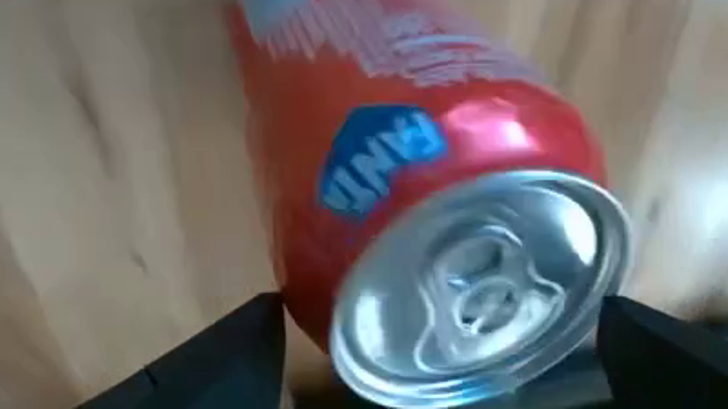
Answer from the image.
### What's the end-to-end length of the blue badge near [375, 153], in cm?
close to 2.0cm

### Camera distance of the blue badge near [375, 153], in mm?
Estimated at 89mm.

